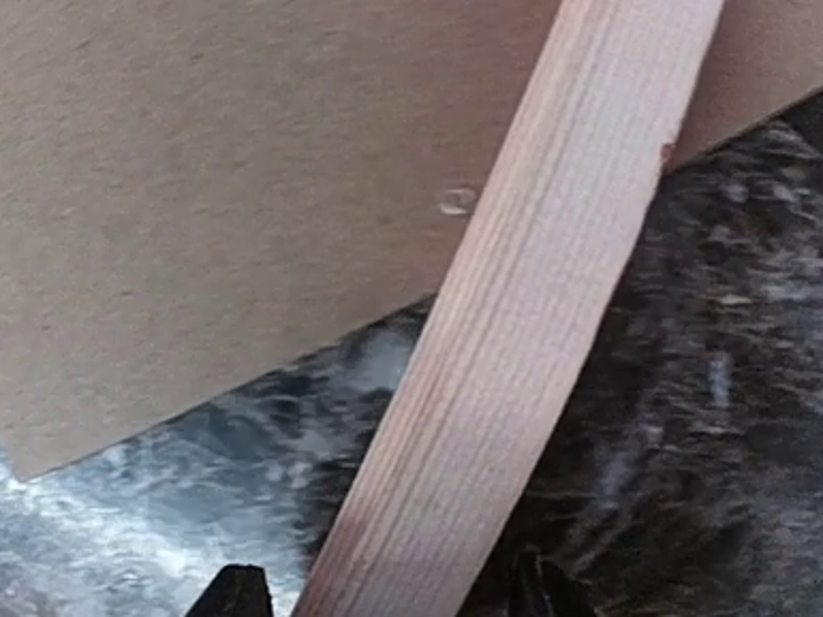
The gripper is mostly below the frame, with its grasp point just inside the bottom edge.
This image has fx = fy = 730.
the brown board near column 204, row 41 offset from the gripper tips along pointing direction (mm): 59
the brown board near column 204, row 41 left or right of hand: left
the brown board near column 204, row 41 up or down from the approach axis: up
